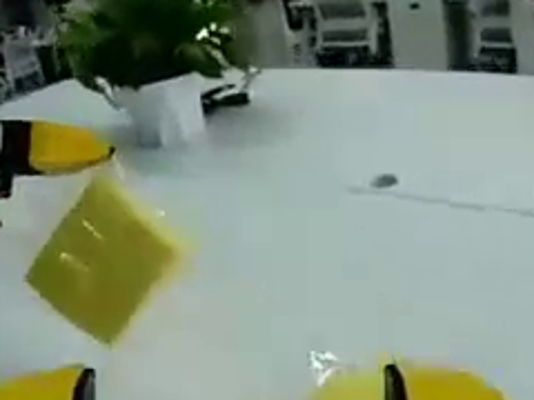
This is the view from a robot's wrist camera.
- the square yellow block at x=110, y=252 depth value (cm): 26.1
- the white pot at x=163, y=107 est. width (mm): 138
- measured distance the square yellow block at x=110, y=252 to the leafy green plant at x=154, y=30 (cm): 60.9
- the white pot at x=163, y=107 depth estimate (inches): 33.7
